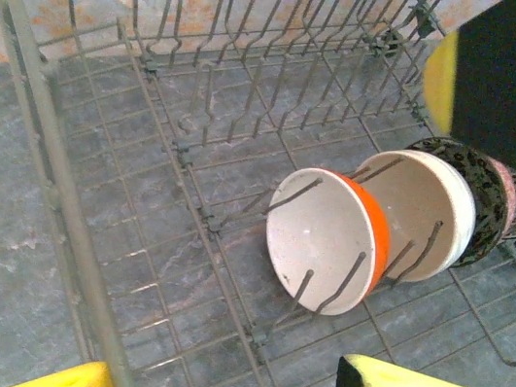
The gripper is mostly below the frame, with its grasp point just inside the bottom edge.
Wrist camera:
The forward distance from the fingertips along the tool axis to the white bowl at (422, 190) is 22 cm.
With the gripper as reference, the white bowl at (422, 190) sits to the right.
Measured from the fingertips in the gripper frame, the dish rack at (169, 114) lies 7 cm left, 1 cm up and 36 cm forward.
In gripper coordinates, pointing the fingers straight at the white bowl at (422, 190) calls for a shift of 15 cm right and 3 cm down.
